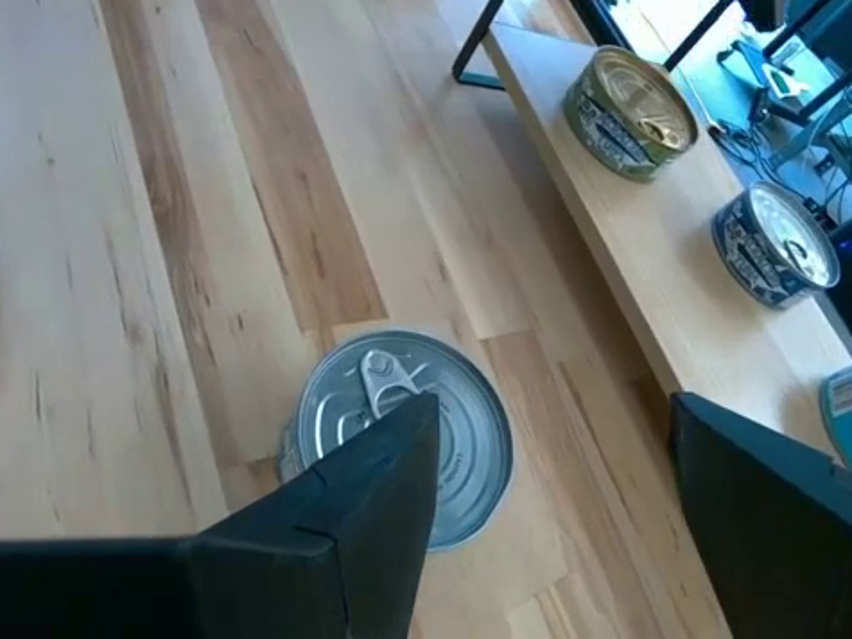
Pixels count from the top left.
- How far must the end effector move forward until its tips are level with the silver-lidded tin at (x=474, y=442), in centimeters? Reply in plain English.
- Measured along the approach axis, the fingertips are short of the silver-lidded tin at (x=474, y=442) by 10.3 cm.
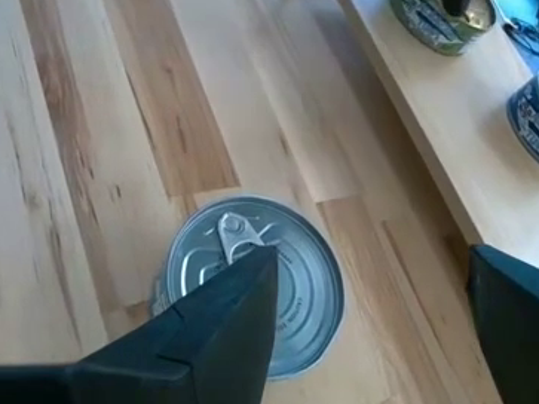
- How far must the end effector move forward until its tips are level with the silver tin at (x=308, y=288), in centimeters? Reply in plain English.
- Measured along the approach axis, the fingertips are short of the silver tin at (x=308, y=288) by 10.2 cm.
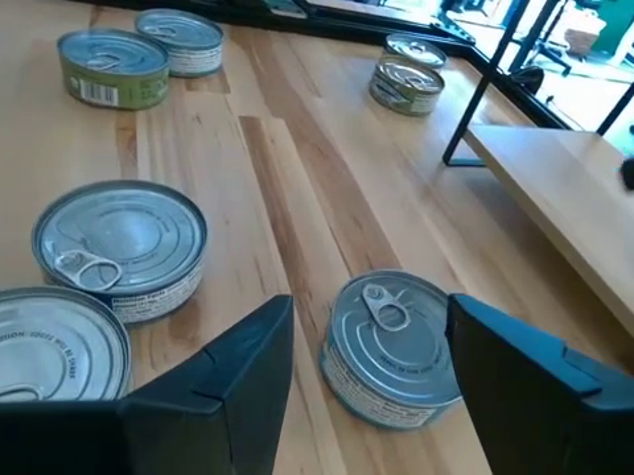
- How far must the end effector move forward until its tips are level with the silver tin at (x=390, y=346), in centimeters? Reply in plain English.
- Measured along the approach axis, the fingertips are short of the silver tin at (x=390, y=346) by 9.7 cm.
